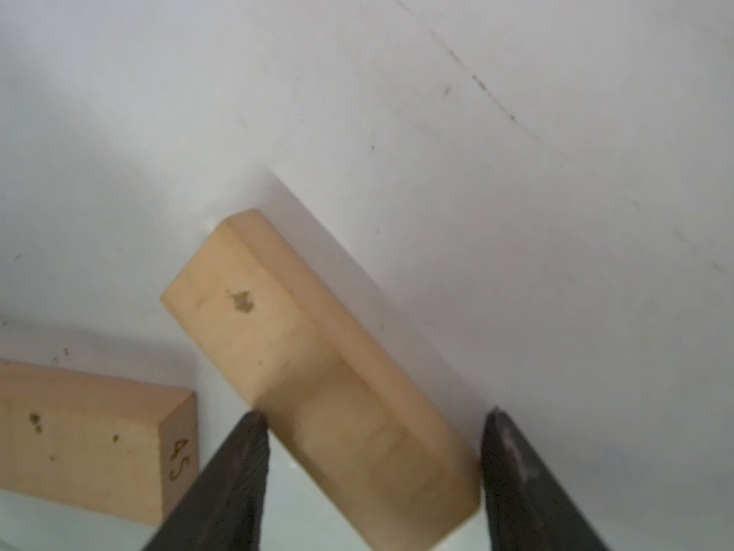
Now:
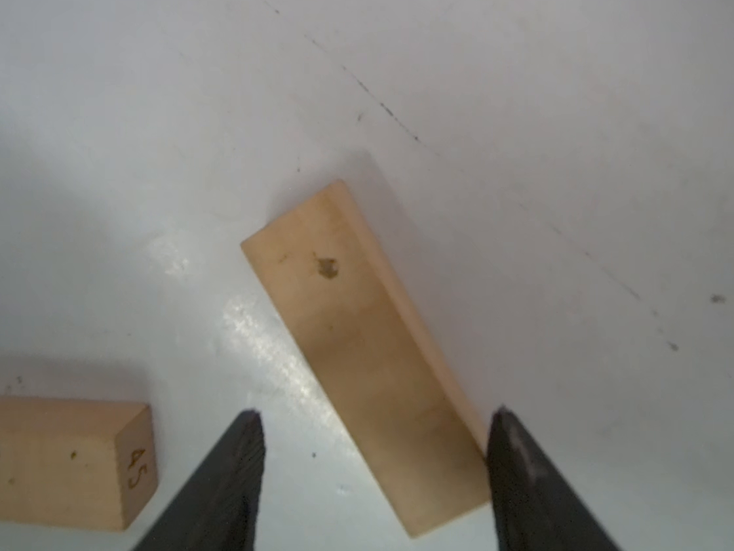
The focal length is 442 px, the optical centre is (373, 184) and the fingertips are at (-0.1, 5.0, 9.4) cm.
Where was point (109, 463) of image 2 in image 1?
[152, 451]
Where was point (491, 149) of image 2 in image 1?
[602, 135]
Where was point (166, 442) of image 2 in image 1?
[209, 434]
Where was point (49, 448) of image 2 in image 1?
[91, 428]
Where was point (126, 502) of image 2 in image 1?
[166, 495]
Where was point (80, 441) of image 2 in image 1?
[123, 424]
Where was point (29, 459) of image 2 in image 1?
[70, 437]
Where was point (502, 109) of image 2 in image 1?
[619, 88]
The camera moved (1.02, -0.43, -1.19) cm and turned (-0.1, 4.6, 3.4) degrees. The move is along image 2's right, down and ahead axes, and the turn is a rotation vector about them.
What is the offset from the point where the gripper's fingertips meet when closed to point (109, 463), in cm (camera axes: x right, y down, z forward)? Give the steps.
In image 1: (152, 451)
Lens distortion: small
Corrected for the turn = (152, 451) rotated by (0.1, -4.6, -3.4) degrees = (123, 476)
Parallax in x = 123 − 109 = 14 px
Pixels from centre = 123 − 373 = -250 px
Depth = (focal length × move right − pixels from centre × move ahead) / parallax = (442 × 1.02 − (-250) × (-1.19)) / 14 = (450.84 − 297.5) / 14 = 153.34 / 14 = 11.0 cm
Right of the camera ≈ -6.6 cm
Down from the camera ≈ 6.6 cm
From the fingertips = (right, down, depth) − fingertips = (-6.6, 6.6, 11.0) − (-0.1, 5.0, 9.4) = (-6.5, 1.6, 1.6) cm
Between the fingers? no
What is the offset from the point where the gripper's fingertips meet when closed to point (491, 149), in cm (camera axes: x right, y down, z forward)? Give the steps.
In image 1: (602, 135)
Lens distortion: small
Corrected for the turn = (602, 135) rotated by (0.1, -4.6, -3.4) degrees = (556, 124)
Parallax in x = 556 − 491 = 65 px
Pixels from centre = 556 − 373 = 183 px
Depth = (focal length × move right − pixels from centre × move ahead) / parallax = (442 × 1.02 − 183 × (-1.19)) / 65 = (450.84 − (-217.77)) / 65 = 668.61 / 65 = 10.3 cm
Right of the camera = (x − centre x) × depth / focal length = (491 − 373) × 10.3 / 442 = 2.7 cm
Down from the camera = (y − centre y) × depth / focal length = (149 − 184) × 10.3 / 442 = -0.8 cm
From the fingertips = (right, down, depth) − fingertips = (2.7, -0.8, 10.3) − (-0.1, 5.0, 9.4) = (2.8, -5.8, 0.9) cm
Between the fingers? no
